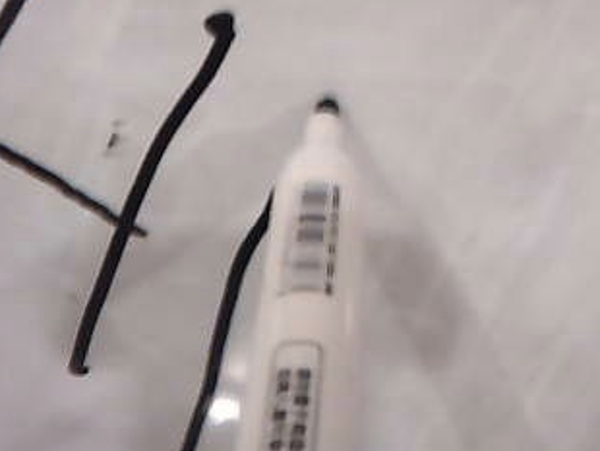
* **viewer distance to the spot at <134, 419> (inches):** 8
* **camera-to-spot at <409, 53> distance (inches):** 6
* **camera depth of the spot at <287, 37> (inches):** 6
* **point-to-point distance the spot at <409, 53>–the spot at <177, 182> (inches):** 2
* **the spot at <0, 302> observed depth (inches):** 8
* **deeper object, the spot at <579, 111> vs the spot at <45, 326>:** spot at <45, 326>
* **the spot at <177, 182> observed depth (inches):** 7
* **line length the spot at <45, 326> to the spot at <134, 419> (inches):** 1
